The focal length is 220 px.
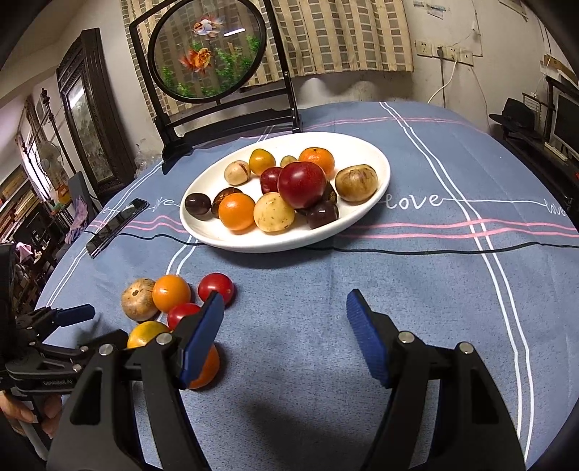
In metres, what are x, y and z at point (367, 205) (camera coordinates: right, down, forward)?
(0.066, -0.025, 0.172)

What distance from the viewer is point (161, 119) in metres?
0.458

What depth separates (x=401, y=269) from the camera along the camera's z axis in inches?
6.19

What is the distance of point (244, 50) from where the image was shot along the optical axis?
1.148 feet

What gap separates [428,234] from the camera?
0.564ft

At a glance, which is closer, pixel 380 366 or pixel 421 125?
pixel 380 366

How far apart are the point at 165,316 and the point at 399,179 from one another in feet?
0.965

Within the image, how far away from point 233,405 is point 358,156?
303 millimetres

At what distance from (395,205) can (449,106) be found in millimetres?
1064

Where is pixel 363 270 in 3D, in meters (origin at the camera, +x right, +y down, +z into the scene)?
(0.061, 0.026, 0.167)

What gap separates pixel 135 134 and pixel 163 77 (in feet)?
3.968

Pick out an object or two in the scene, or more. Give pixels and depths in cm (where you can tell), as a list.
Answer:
- mandarin (208, 366)
- large red plum (302, 184): 17.4 cm
- round painted screen (208, 47)
- white oval plate (373, 152): 25.2 cm

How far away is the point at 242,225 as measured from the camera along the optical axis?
21.6cm

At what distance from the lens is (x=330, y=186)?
21.0 centimetres

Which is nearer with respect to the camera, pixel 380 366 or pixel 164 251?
pixel 380 366

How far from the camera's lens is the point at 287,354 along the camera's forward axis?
134 millimetres

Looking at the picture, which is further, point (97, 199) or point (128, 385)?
point (97, 199)

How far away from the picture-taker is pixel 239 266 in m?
0.203
